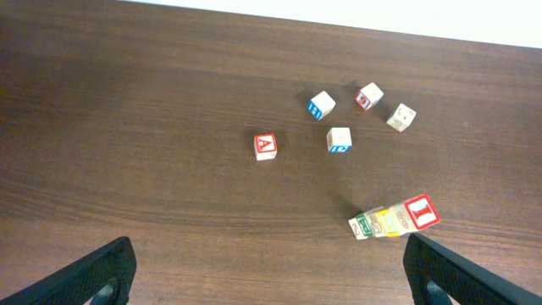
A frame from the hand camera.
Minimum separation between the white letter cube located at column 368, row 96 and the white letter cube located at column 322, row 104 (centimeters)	5.4 cm
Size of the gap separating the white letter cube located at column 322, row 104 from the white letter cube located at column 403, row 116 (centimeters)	10.0 cm
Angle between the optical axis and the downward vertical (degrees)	22 deg
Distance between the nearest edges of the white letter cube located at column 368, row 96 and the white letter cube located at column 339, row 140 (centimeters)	7.0 cm
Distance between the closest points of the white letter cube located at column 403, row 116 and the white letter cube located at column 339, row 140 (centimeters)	8.4 cm
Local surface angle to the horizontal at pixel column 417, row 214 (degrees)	2 deg
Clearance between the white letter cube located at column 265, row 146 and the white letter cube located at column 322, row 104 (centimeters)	8.7 cm
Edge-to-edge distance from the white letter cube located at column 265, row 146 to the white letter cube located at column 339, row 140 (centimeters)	8.8 cm
